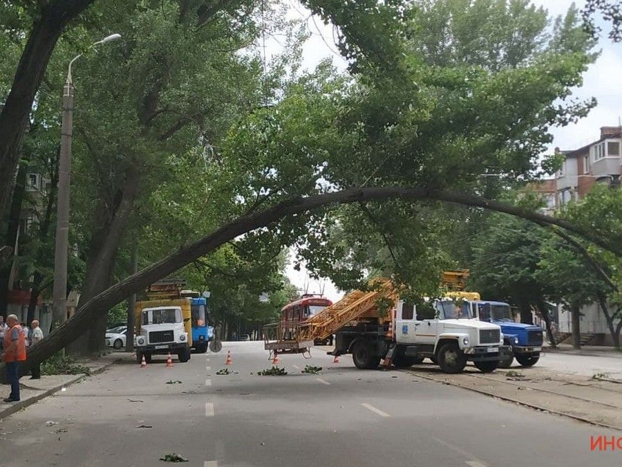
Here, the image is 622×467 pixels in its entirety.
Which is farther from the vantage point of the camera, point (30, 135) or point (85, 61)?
point (30, 135)

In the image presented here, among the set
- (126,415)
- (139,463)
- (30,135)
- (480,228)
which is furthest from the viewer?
(480,228)

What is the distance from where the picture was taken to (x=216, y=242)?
18.6 m

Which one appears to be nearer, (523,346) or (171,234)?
(171,234)

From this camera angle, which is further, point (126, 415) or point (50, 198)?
point (50, 198)

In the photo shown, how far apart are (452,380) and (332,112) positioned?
8302 millimetres

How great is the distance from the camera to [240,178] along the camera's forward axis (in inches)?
801

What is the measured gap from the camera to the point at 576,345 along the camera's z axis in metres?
50.6

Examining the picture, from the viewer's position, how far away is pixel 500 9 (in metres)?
48.1

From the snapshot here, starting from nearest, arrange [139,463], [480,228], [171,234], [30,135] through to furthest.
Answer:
[139,463]
[171,234]
[30,135]
[480,228]

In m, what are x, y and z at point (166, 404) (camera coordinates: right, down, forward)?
(-3.04, 3.59, 17.40)

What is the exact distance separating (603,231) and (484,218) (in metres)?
31.1

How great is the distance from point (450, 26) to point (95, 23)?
111 ft

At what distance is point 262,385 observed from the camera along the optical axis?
2243 centimetres

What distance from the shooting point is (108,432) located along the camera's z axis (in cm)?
1300

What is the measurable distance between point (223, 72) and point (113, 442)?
669 inches

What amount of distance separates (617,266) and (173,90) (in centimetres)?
1433

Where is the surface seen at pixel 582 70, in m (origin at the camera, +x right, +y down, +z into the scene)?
(6.40, -3.82, 19.00)

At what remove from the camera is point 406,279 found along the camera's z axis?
21062 millimetres

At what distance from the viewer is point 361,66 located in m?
15.0

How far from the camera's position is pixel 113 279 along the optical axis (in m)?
40.6

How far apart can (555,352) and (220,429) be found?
123 feet

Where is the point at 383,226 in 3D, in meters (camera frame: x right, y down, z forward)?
(1.80, -0.17, 20.19)
